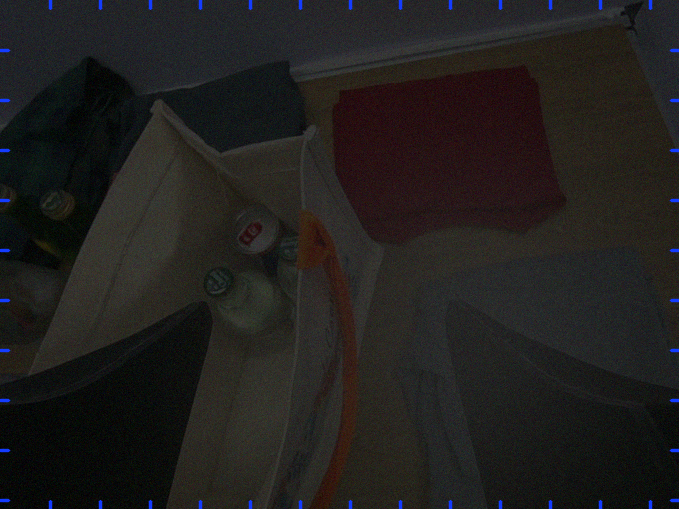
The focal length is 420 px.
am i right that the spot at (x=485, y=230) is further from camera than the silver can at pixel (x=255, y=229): Yes
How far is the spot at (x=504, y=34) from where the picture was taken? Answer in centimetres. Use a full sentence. The spot at (x=504, y=34) sits 60.8 centimeters from the camera.
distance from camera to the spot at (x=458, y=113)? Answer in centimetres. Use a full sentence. The depth at the spot at (x=458, y=113) is 55.1 centimeters.
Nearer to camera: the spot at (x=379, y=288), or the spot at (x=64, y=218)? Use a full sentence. Of the two, the spot at (x=379, y=288) and the spot at (x=64, y=218), the one nearest the camera is the spot at (x=64, y=218).
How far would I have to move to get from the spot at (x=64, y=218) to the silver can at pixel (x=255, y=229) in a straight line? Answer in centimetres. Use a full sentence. From the spot at (x=64, y=218) to the silver can at pixel (x=255, y=229) it is 19.1 centimeters.
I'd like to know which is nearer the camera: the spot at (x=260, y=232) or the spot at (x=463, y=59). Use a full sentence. Weighing the spot at (x=260, y=232) against the spot at (x=463, y=59) for camera distance, the nearer is the spot at (x=260, y=232).
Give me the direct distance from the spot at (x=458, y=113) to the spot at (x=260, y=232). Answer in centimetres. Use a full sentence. The spot at (x=458, y=113) and the spot at (x=260, y=232) sit about 32.2 centimeters from each other.
